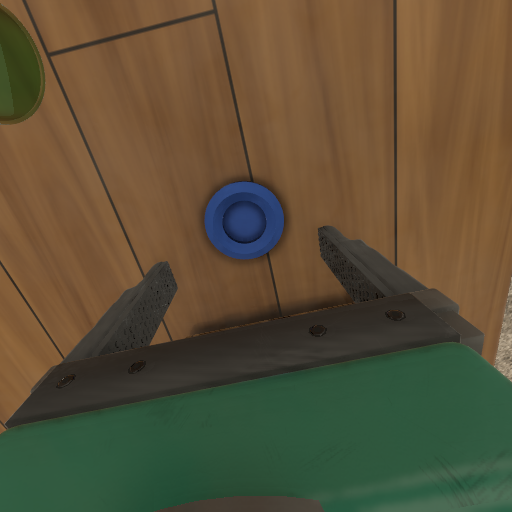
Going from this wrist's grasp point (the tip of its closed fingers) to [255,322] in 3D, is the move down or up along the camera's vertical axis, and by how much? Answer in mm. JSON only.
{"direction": "down", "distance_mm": 68}

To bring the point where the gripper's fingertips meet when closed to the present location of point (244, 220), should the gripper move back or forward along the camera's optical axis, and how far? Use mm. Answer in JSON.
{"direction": "forward", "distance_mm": 35}

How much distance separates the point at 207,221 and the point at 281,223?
0.206ft

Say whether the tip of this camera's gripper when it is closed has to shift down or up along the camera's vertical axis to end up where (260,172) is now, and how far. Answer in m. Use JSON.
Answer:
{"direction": "up", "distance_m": 0.072}

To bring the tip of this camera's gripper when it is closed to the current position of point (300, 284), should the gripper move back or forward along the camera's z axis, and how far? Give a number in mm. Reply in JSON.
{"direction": "forward", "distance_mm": 63}

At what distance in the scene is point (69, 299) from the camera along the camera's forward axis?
24.6 centimetres

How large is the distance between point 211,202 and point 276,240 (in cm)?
6.4

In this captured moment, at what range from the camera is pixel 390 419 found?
4.2 cm

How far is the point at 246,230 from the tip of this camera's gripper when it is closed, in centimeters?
4.6

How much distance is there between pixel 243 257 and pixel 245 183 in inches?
2.53

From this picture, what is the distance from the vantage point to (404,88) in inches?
7.45

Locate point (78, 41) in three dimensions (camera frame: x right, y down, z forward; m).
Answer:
(-0.121, -0.147, 0.171)

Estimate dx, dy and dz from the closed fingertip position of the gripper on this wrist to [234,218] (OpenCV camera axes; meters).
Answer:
(-0.011, -0.035, 0.034)

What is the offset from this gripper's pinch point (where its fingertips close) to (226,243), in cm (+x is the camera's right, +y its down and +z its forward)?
(-1.8, -1.3, 3.3)

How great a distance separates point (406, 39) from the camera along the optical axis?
0.584 feet

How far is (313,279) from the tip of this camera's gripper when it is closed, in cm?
9.2

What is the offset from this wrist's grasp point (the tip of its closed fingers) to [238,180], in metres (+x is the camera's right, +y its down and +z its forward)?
(-0.007, -0.065, 0.024)

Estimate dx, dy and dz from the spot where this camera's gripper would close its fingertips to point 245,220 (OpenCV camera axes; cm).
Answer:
(-0.1, -3.3, 3.5)

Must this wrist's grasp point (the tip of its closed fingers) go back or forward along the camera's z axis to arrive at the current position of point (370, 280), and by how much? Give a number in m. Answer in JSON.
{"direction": "back", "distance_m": 0.082}

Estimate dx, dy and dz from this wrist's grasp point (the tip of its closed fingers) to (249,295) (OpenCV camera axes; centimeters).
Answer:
(0.1, 3.7, 6.6)
